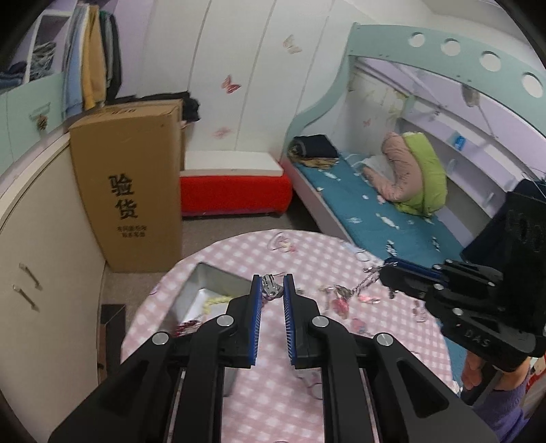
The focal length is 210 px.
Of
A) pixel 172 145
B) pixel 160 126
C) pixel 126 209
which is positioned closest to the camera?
pixel 160 126

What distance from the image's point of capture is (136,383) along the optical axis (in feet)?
0.14

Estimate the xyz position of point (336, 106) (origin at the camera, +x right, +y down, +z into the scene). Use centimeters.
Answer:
(50.4, -98.7, 144.4)

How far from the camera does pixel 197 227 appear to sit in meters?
1.35

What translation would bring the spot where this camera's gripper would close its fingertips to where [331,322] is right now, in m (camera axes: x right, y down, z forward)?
(0.023, 0.003, -0.054)

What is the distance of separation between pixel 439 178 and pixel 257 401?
1703mm

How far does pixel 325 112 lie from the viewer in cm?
144.8

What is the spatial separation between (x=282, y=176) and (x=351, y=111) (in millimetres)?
890

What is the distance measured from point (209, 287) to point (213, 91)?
4.325 feet

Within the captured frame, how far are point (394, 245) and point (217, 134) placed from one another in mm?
1336

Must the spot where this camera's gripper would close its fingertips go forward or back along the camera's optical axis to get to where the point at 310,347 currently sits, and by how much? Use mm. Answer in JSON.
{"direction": "back", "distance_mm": 63}

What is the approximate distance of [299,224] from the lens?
1616 mm

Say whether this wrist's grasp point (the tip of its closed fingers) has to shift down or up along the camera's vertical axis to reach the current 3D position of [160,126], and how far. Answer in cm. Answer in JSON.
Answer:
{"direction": "up", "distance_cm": 37.5}

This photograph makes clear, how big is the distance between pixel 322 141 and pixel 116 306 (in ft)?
5.54

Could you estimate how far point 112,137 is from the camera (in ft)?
1.69

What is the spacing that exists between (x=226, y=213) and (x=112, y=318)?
3.240 ft

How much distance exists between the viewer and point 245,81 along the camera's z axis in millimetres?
1141

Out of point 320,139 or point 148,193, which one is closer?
point 148,193

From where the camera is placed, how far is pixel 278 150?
5.254 feet

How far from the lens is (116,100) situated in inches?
31.14

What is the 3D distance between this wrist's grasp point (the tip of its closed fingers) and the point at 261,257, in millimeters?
243

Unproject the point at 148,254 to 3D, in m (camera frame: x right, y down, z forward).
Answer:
(-0.638, 0.132, 0.933)

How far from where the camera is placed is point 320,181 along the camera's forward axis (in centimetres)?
131.8

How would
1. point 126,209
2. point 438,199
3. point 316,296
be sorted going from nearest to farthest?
point 316,296 → point 126,209 → point 438,199

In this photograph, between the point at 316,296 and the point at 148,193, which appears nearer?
the point at 316,296

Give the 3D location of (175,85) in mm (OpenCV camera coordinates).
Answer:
(-624, -901, 993)
